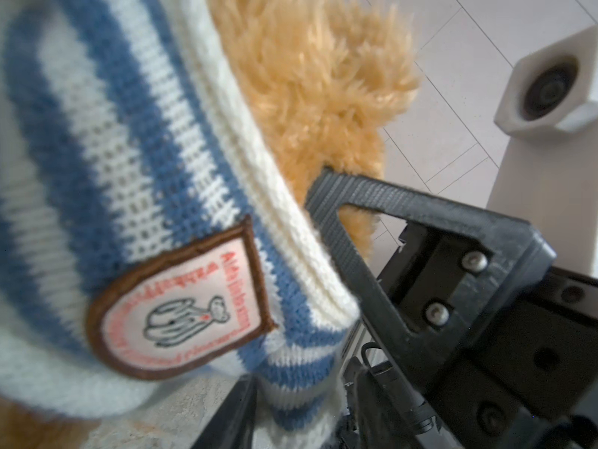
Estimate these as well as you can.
1. Which object has the greater depth, the point at (457,222) or the point at (484,143)?
the point at (484,143)
2. Is the point at (162,195) further away from the camera than the point at (478,46)?
no
3. How far does the point at (444,167) lie from the point of view of this shot in inches? No need to be exact. Don't use digits.
twenty-three inches
4. i need the depth for the point at (508,91)
Use inches. No need to be exact. Don't use digits.
five inches
5. If you stretched a string from the point at (478,46) straight to the point at (366,173), how long would it be in inches? No need to be exact. Don't use digits.
twenty-seven inches
6. What's the range from the camera to the point at (366,173) in inches? No need to be exact. Don't use digits.
three inches
